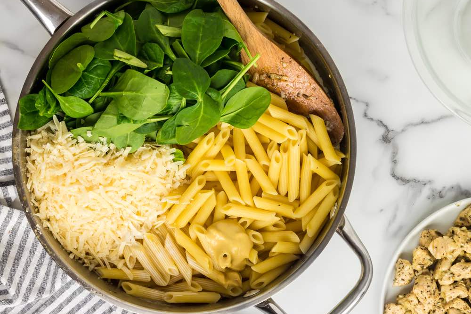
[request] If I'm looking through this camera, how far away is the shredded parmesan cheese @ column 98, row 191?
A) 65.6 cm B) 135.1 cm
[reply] A
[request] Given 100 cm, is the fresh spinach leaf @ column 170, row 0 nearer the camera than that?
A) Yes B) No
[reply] A
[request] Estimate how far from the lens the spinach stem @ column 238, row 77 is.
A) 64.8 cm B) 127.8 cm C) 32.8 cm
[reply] A
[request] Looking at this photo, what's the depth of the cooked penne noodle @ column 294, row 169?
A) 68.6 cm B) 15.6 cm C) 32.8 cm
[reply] A
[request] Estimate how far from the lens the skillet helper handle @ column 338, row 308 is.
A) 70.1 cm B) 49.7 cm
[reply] A
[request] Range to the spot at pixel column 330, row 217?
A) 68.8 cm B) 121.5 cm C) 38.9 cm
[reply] A
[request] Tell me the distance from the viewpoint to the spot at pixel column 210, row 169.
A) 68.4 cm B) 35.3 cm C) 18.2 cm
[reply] A
